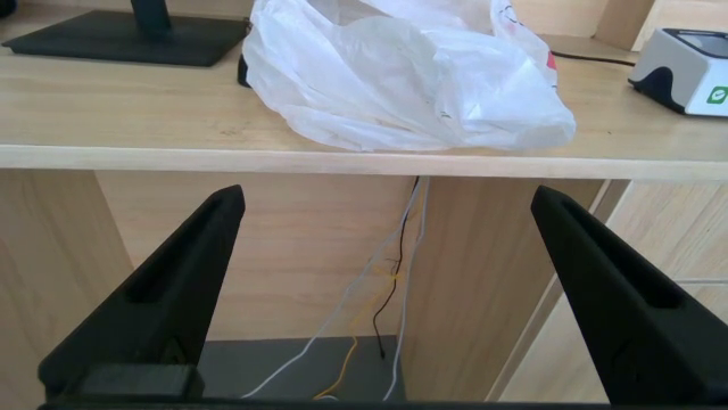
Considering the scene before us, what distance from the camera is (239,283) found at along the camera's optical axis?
101.7 cm

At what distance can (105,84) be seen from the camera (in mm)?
368

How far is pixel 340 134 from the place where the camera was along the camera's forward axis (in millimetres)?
280

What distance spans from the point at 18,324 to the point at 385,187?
719 mm

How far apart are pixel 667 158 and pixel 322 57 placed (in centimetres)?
30.6

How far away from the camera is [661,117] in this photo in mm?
381

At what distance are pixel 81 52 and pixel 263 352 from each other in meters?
0.931

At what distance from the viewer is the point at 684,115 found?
1.275ft

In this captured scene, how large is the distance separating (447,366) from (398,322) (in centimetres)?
41.5

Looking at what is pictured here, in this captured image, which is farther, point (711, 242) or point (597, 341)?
point (711, 242)

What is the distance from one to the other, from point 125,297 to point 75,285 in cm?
85.0

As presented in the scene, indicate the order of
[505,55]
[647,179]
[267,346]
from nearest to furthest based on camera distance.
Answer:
[505,55] < [647,179] < [267,346]

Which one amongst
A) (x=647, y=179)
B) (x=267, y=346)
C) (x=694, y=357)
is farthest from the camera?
(x=267, y=346)

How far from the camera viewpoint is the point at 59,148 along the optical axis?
0.275 m

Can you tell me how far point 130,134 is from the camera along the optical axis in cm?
29.2

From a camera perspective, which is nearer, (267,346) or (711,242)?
(711,242)

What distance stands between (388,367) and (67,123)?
101.9 centimetres

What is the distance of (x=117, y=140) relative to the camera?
285mm

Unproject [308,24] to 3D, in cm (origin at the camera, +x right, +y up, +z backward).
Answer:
(-3.9, 14.4, -27.7)

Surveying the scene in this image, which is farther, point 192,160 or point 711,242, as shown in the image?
point 711,242

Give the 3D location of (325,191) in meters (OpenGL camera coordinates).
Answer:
(-0.080, 0.052, -0.858)

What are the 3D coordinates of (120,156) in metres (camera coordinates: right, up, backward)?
(-0.183, 0.044, -0.278)

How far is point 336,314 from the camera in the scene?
1.122 metres
